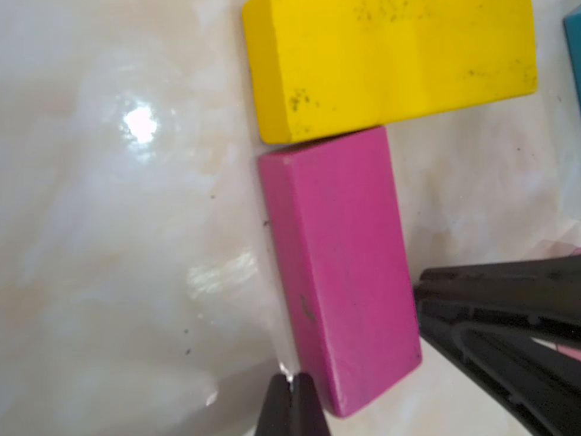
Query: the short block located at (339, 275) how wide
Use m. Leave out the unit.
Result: 0.031
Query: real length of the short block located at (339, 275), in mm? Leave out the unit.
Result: 59
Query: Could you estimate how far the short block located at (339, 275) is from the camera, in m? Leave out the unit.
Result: 0.088
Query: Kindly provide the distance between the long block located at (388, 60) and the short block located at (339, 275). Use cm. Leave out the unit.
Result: 4.7
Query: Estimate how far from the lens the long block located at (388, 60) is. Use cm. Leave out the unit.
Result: 9.2
